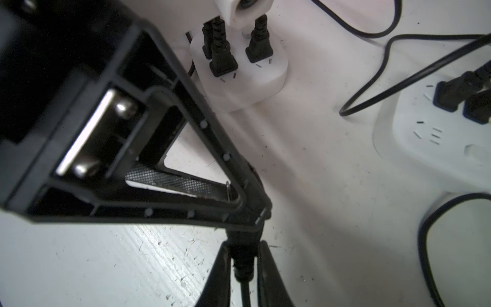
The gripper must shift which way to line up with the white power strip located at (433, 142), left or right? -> right
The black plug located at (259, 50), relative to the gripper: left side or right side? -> right
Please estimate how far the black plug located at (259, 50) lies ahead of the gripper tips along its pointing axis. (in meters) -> about 0.139 m
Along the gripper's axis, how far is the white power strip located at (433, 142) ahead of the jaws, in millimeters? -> about 78 mm
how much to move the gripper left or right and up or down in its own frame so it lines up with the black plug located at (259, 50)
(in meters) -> right 0.014 m; up 0.096 m
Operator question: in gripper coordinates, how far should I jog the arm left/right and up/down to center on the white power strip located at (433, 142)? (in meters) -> right 0.166 m; up 0.027 m
